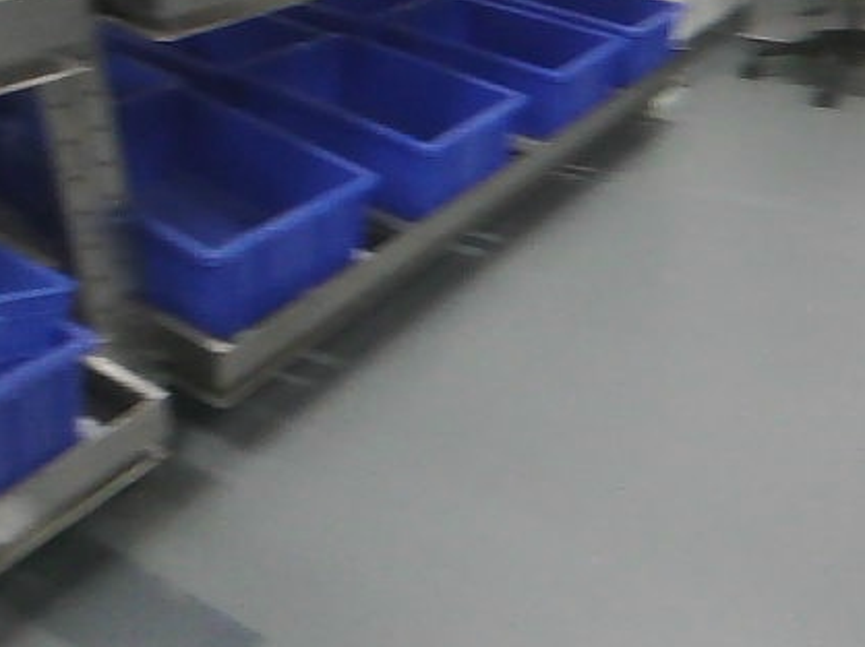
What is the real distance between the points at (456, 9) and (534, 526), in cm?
162.0
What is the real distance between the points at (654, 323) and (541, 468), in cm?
48.9
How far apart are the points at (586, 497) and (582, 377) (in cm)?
33.1
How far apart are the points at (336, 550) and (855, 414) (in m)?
0.85
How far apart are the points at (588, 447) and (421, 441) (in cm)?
26.6
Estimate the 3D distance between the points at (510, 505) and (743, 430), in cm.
41.1
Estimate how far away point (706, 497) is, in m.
1.48
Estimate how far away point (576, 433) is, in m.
1.62
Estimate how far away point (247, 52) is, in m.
2.38
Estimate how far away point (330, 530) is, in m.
1.43
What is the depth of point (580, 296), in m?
2.05
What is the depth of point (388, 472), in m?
1.56
